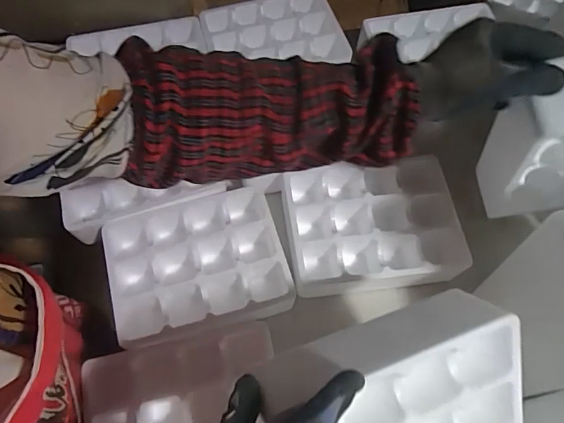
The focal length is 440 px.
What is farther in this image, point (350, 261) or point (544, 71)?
point (350, 261)

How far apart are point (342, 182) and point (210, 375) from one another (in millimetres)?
365

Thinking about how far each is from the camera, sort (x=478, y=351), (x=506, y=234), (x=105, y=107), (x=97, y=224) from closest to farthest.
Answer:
1. (x=105, y=107)
2. (x=478, y=351)
3. (x=97, y=224)
4. (x=506, y=234)

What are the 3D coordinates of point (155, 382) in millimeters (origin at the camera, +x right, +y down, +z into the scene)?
(-161, 216, 545)

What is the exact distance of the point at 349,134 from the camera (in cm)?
36.1

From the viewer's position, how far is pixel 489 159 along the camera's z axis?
1.844 ft

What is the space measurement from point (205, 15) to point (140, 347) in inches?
23.39

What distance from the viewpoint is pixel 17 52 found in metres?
0.26

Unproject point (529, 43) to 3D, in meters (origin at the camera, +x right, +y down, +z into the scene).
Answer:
(0.210, -0.143, 0.385)

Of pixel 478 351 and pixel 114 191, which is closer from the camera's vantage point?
pixel 478 351

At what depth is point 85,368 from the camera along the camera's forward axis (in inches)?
21.39

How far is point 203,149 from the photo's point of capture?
0.36 meters

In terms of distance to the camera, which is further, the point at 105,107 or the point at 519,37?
the point at 519,37

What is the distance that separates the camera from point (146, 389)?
0.54 m

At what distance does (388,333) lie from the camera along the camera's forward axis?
1.290ft

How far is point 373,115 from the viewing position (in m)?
0.35

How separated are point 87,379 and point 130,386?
0.185ft

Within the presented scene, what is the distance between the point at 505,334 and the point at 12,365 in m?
0.38

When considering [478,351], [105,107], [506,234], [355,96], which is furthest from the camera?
[506,234]

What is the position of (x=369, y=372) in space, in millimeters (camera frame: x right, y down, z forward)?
(68, 126, 345)

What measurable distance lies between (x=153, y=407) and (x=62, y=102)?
0.45m

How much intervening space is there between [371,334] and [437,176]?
1.180ft

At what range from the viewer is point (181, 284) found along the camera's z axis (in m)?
0.60
